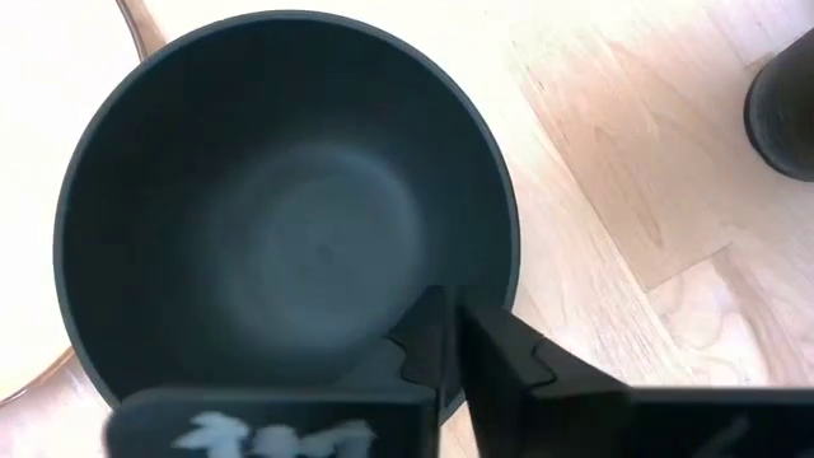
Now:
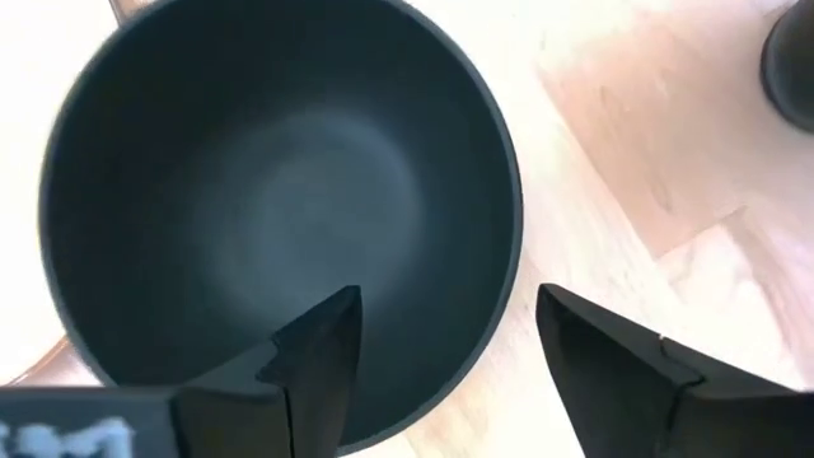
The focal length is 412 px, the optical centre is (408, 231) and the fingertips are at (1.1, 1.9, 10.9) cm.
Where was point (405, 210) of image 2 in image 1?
[406, 237]
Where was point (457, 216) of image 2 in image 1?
[457, 245]
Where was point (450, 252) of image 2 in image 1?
[450, 280]
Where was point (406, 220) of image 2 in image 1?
[407, 247]
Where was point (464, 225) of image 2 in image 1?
[464, 254]
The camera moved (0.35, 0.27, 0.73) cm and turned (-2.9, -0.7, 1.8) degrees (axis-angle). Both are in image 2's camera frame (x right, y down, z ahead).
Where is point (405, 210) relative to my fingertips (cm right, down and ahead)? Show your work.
In image 1: (406, 237)
Lens distortion: small
With the camera's turn undone = (406, 237) rotated by (2.9, 0.7, -1.8) degrees = (411, 216)
Disparity in x = 411 - 405 = 6 px, too small to triangulate
Depth by eye ~ 18.4 cm
Right of the camera = (x - centre x) * depth / focal length = (405 - 408) * 18.4 / 412 = -0.1 cm
Down from the camera = (y - centre y) * depth / focal length = (210 - 231) * 18.4 / 412 = -0.9 cm
Offset = (right, down, depth) - fingertips = (-0.1, -0.9, 18.4) - (1.1, 1.9, 10.9) = (-1.2, -2.8, 7.5) cm
Between the fingers? no
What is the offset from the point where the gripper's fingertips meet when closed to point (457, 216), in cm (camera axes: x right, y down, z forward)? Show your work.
In image 1: (457, 245)
Lens distortion: small
With the camera's turn undone = (457, 245) rotated by (2.9, 0.7, -1.8) degrees = (462, 223)
Disparity in y = 223 - 216 = 7 px, too small to triangulate
Depth by eye ~ 16.5 cm
Right of the camera = (x - centre x) * depth / focal length = (457 - 408) * 16.5 / 412 = 2.0 cm
Down from the camera = (y - centre y) * depth / focal length = (216 - 231) * 16.5 / 412 = -0.6 cm
Offset = (right, down, depth) - fingertips = (2.0, -0.6, 16.5) - (1.1, 1.9, 10.9) = (0.9, -2.5, 5.6) cm
Between the fingers? no
